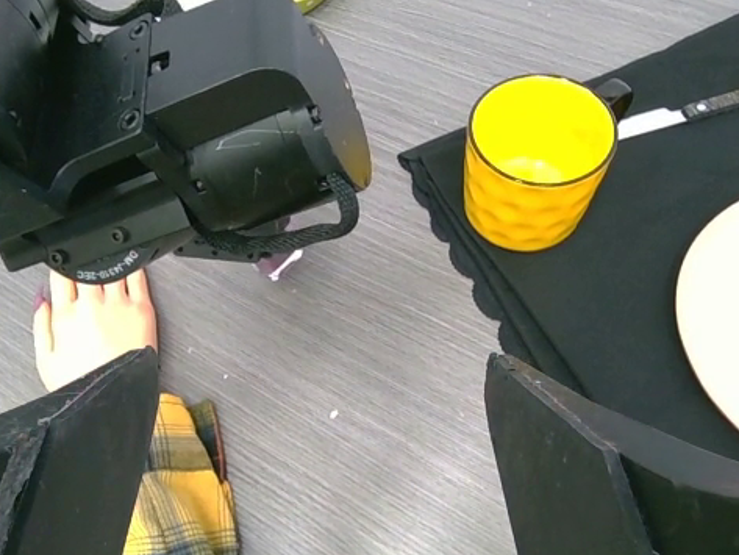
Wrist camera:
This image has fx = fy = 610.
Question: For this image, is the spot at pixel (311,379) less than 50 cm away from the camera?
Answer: Yes.

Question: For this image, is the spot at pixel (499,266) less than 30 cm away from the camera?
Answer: No.

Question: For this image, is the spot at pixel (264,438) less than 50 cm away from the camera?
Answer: Yes.

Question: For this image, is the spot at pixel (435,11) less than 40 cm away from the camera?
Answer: No.

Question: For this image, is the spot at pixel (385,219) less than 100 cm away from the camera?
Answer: Yes.

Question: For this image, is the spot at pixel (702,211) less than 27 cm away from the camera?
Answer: No.

